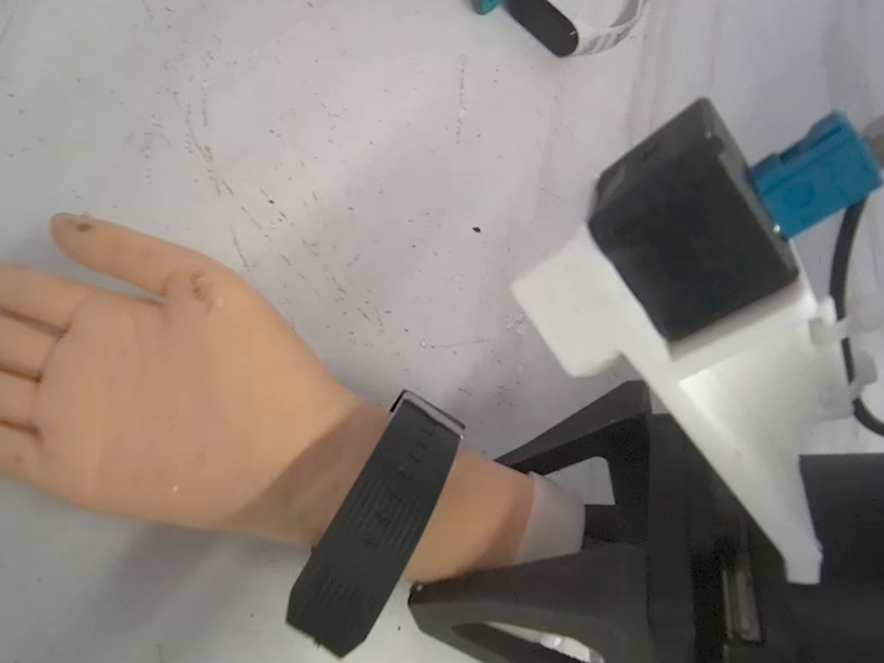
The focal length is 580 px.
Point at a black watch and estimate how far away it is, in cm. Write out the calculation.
Pixel: (375, 531)
Endpoints: (315, 639), (441, 410)
Span in the image = √((441 - 315)² + (639 - 410)²) = 261 px
Real span ≈ 7.2 cm
Distance from the camera = focal length × real span / span in the image = 580 × 7.2 / 261 = 16.0 cm
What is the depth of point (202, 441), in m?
0.183
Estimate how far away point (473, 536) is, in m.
0.177
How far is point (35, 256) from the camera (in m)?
0.236
